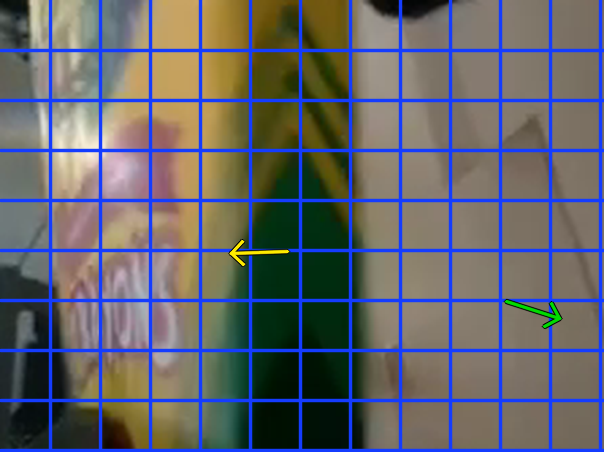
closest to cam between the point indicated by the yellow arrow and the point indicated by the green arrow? The point indicated by the yellow arrow.
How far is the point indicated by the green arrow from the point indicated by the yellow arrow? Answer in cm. 22.9 centimetres.
